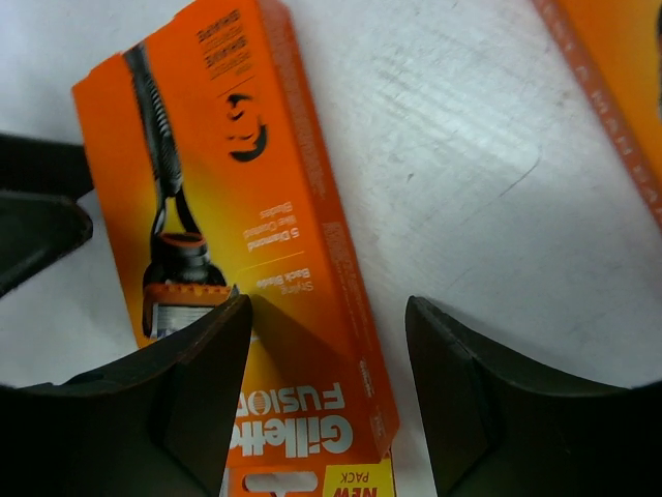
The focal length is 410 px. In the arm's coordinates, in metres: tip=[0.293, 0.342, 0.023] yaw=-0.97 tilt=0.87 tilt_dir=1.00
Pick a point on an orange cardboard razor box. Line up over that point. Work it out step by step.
Orange cardboard razor box: pixel (205, 150)
Where the gripper would land: (320, 298)
Gap right in the picture ~ -0.044 m
Gap up in the picture ~ 0.054 m
Picture right, in the arm's axes = (cos(yaw), sin(yaw)) = (cos(-0.97), sin(-0.97)) = (0.565, -0.825)
Picture up, in the arm's axes = (-sin(yaw), cos(yaw)) = (0.825, 0.565)
Move = gap right * picture right + gap up * picture up = -0.044 * (0.565, -0.825) + 0.054 * (0.825, 0.565) = (0.020, 0.067) m
Goal = tip + move = (0.293, 0.342) + (0.020, 0.067) = (0.313, 0.409) m
Length of the move = sqrt(0.020**2 + 0.067**2) = 0.070 m
Lined up before the move (within 0.02 m)? 0.070 >= 0.02, so no
